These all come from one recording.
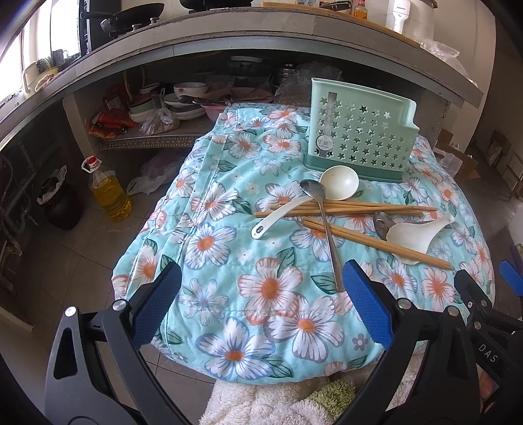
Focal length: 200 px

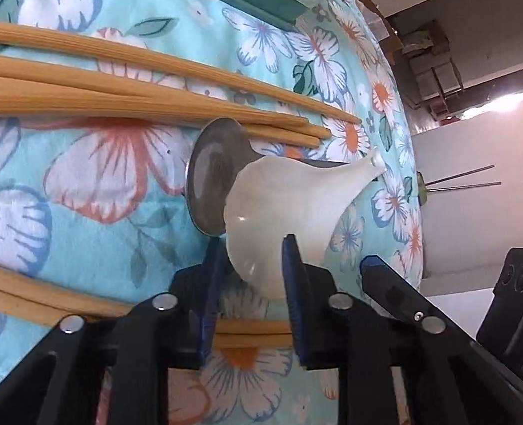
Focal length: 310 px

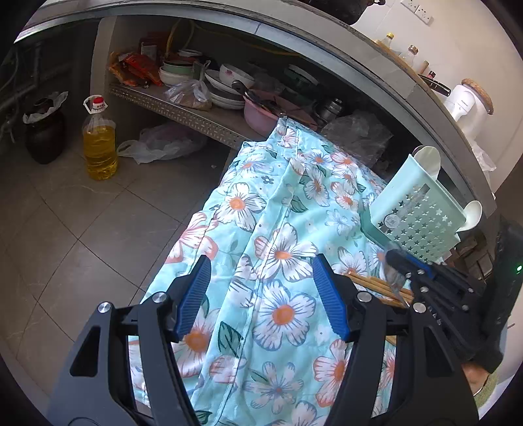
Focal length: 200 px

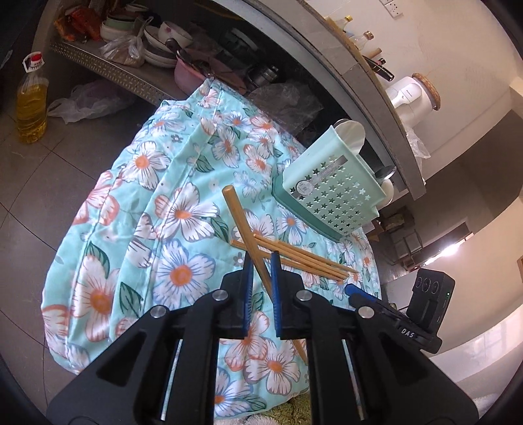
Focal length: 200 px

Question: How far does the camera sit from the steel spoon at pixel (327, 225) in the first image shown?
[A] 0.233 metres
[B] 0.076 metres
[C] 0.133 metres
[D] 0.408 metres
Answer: A

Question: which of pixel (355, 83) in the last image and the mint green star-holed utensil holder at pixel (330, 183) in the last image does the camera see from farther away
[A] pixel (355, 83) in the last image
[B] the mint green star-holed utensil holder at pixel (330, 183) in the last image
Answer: A

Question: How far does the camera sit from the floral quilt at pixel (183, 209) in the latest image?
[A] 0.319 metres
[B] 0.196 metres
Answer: B

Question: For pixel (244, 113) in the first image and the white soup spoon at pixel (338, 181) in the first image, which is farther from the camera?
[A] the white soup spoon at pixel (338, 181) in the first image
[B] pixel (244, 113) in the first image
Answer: B

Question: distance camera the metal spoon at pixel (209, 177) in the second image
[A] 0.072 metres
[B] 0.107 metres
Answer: B

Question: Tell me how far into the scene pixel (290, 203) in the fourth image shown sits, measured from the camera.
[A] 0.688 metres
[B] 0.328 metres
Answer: B

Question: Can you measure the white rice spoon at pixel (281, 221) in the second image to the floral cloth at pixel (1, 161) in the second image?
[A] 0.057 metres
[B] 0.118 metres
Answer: B

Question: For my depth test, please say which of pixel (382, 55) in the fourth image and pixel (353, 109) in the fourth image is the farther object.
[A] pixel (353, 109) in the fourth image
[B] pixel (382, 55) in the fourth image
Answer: B

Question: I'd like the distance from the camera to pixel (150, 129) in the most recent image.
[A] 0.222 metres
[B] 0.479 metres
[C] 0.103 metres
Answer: A

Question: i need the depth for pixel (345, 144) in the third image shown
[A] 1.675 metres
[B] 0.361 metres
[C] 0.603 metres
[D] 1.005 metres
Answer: C

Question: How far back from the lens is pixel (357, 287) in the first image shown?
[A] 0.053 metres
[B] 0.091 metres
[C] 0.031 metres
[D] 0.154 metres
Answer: B

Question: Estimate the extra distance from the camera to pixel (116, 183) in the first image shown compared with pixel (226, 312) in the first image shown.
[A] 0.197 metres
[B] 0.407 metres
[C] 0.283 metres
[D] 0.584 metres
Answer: D

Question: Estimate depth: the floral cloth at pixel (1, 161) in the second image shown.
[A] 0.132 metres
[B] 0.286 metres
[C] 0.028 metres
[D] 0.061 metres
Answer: D

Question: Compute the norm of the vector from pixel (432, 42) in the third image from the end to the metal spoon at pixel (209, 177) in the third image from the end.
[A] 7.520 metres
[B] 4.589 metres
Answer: B

